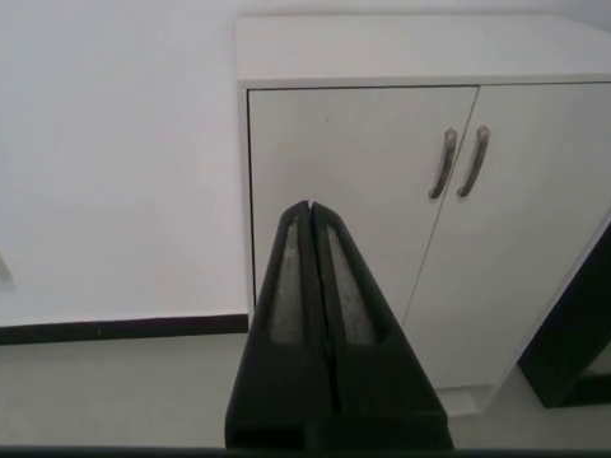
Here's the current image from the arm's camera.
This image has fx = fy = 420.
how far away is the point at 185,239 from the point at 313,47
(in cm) 48.5 centimetres
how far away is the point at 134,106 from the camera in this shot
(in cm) 63.7 centimetres
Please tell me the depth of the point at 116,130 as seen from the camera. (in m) 0.657 metres
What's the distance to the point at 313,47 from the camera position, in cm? 46.5 centimetres
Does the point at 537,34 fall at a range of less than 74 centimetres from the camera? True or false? True
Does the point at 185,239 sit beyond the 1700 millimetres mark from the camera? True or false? False
